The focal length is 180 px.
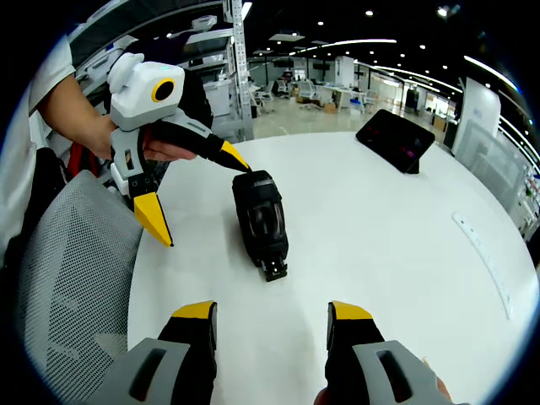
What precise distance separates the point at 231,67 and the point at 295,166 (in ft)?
3.886

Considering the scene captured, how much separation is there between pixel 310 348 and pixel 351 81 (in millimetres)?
5828

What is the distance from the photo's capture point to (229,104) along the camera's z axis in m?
0.953

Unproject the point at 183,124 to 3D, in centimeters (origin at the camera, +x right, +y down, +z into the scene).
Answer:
(-10.9, -11.2, 18.0)

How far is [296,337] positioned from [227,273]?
0.103 meters

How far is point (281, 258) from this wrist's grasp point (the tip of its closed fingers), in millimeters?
62

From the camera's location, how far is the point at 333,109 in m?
3.539

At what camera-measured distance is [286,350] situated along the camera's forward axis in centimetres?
12.9

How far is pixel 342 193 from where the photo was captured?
284mm

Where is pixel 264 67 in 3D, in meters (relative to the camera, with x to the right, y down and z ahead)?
(-0.229, -4.321, 3.931)

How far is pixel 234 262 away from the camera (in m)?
0.202

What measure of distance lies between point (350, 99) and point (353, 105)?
0.534 ft

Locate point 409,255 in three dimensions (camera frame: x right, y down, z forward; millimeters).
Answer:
(188, 55, 188)

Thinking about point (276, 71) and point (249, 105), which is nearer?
point (249, 105)

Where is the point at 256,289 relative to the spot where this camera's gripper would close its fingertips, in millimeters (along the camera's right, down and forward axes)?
(-21, 17, 52)

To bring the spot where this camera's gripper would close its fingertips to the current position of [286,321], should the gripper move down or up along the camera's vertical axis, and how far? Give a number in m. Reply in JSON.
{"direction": "down", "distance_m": 0.041}

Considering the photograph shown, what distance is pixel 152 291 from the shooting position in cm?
17.0

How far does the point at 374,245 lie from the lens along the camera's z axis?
0.206 metres

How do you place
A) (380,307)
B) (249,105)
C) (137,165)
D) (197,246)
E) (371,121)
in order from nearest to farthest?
(137,165), (380,307), (197,246), (371,121), (249,105)

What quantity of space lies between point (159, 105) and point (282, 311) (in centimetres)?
24.1

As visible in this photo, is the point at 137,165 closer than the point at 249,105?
Yes

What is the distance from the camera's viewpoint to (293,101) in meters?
4.156

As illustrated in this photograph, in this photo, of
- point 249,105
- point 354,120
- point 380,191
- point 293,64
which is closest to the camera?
point 380,191

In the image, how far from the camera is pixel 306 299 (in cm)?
16.6

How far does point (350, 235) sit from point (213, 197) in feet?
0.744

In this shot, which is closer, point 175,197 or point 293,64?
point 175,197

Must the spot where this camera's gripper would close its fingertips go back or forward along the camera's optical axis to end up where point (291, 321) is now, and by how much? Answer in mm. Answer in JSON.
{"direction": "forward", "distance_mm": 26}
